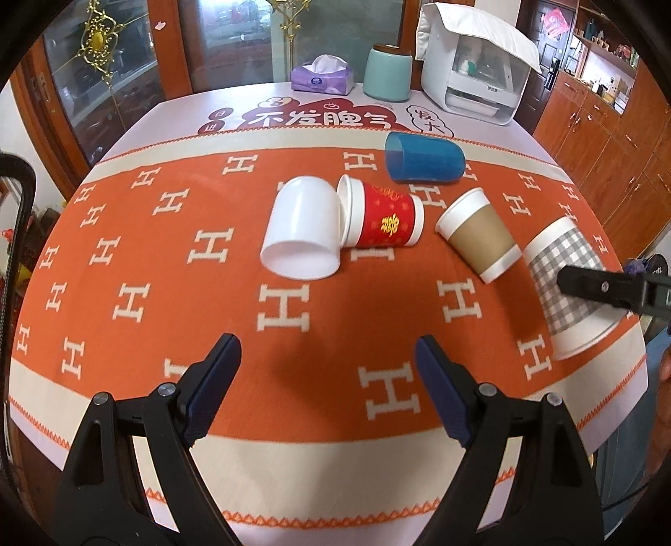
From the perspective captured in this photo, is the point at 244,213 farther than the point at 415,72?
No

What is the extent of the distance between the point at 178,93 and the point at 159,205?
54.3 centimetres

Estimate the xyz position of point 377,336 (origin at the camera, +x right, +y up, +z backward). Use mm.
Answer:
(42, -63, -215)

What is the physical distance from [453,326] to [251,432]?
0.660 ft

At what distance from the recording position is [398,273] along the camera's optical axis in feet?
0.824

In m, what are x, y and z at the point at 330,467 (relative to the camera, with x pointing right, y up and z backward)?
(0.001, -0.156, -0.152)

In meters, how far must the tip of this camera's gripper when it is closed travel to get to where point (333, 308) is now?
0.098

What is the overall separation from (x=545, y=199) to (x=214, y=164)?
58.2 centimetres

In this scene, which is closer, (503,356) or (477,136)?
(503,356)

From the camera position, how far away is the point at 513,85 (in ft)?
1.329

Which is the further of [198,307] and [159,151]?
[159,151]

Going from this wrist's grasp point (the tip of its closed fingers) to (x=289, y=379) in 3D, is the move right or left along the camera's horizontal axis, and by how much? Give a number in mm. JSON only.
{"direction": "left", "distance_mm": 31}

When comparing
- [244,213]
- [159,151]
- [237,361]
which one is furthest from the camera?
[159,151]

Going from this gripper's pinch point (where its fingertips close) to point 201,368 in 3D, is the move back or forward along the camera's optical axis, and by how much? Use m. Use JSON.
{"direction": "back", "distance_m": 0.046}

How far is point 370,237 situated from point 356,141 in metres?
0.231

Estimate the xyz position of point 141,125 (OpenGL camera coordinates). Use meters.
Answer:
(-0.483, 0.354, -0.461)

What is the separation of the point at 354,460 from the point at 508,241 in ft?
0.791

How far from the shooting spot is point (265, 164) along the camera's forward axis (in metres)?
0.341

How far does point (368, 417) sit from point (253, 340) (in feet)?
0.379

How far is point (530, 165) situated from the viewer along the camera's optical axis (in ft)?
1.358

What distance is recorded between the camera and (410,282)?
9.67 inches

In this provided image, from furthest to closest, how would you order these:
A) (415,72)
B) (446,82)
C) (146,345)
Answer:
(415,72), (446,82), (146,345)

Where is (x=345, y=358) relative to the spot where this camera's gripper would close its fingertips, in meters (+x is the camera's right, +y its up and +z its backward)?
(0.014, -0.043, -0.073)

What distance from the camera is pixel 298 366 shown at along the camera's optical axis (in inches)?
7.80

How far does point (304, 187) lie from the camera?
0.761ft

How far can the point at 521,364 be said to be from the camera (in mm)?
195

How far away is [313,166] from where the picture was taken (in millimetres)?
339
